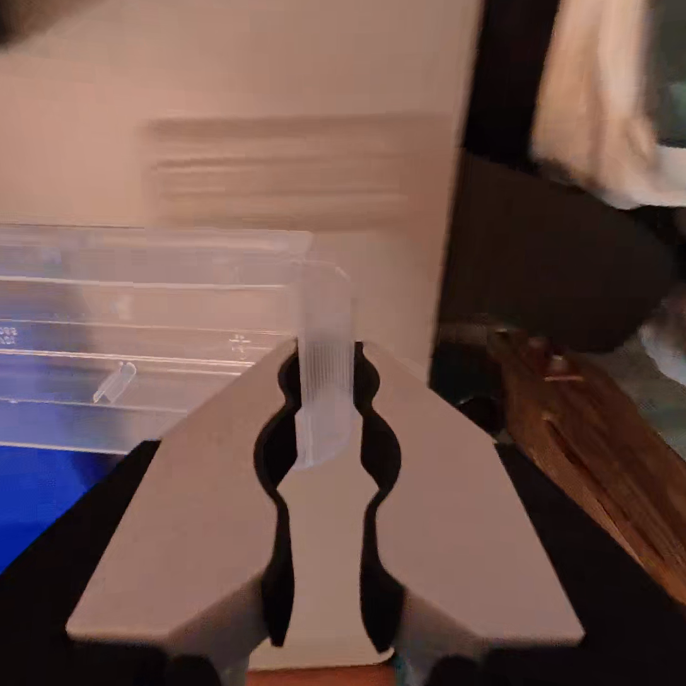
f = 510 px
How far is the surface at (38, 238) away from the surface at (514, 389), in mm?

approx 972 mm

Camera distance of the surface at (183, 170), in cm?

Looks like 29.1 cm.

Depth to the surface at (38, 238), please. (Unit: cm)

Roughly 16.7 cm.

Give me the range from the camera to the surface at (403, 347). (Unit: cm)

Roughly 34.9 cm.

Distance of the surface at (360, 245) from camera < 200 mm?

No

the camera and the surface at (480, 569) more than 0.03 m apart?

Yes

